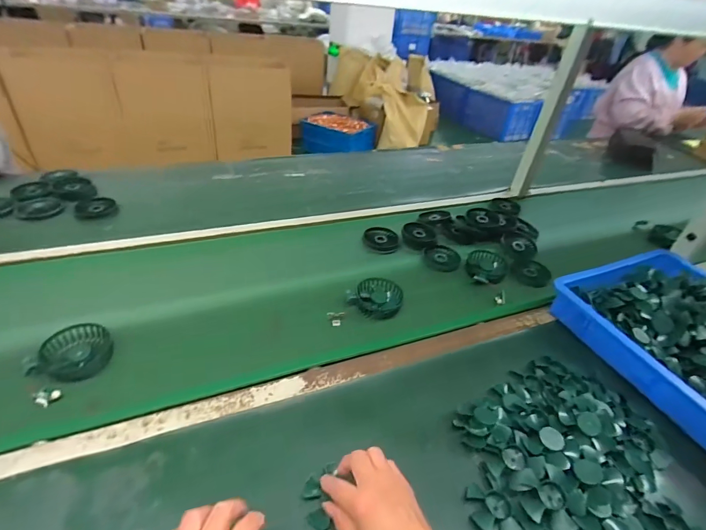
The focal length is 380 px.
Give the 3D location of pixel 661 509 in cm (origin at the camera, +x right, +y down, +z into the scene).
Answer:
(38.5, 30.6, 47.7)

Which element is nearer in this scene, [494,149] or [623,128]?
[494,149]

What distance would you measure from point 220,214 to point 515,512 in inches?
32.53

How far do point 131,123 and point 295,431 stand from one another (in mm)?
2515

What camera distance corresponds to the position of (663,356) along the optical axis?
634 mm

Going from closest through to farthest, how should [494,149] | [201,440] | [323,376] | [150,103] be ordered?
[201,440], [323,376], [494,149], [150,103]

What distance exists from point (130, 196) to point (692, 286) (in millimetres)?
1232

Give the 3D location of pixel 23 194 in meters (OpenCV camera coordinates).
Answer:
(-0.761, -0.162, 0.883)

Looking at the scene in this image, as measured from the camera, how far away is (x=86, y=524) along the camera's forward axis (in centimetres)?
39.7

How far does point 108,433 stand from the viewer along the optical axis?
48.1 cm

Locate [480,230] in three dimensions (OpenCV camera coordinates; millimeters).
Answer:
(313, -83, 932)

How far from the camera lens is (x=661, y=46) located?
1734mm

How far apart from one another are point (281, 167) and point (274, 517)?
3.135 feet

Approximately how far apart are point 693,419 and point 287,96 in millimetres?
2601

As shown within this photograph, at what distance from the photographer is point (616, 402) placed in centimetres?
59.0

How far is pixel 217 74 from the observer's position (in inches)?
95.88

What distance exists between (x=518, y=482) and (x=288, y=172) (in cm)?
97.0

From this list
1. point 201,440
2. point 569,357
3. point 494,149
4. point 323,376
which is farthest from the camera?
point 494,149

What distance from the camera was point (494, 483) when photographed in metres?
0.479

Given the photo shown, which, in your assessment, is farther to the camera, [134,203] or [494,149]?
[494,149]

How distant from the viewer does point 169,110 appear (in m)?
2.433

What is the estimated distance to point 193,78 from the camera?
2.412 m
